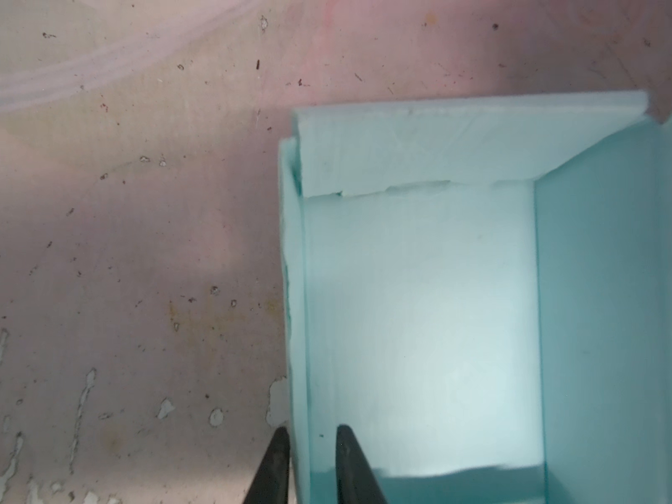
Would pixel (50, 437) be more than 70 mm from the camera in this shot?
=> Yes
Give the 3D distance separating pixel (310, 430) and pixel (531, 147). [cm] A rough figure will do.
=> 14
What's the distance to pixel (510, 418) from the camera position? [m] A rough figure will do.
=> 0.12
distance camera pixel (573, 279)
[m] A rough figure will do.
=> 0.12
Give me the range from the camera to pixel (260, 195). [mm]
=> 136
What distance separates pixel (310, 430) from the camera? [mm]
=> 115
